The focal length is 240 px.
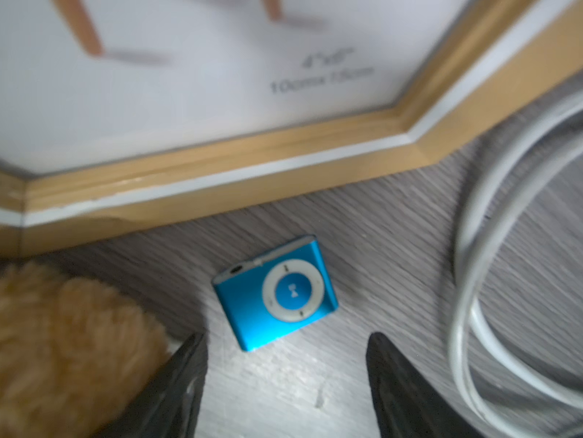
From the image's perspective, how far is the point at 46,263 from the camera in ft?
0.255

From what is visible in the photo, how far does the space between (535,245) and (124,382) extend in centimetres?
16.1

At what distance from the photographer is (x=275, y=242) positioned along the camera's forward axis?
92 millimetres

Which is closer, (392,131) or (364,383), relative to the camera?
(392,131)

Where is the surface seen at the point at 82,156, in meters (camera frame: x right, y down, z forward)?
(-0.056, -0.016, 0.063)

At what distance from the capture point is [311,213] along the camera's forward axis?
92 millimetres

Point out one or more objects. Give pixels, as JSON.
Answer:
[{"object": "brown teddy", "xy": [20, 341]}]

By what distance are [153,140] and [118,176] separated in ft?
0.048

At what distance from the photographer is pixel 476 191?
97 mm

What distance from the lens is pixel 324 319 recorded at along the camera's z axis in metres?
0.103

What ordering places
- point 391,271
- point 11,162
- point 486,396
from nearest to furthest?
point 11,162 < point 391,271 < point 486,396

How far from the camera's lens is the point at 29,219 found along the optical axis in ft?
0.209

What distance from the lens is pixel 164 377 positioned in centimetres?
7.0

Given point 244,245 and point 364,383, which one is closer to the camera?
point 244,245

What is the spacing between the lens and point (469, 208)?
0.098 m

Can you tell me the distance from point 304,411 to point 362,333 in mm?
41

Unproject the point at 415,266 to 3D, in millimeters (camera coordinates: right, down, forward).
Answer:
(52, 18, 104)

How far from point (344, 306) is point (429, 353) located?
0.156ft
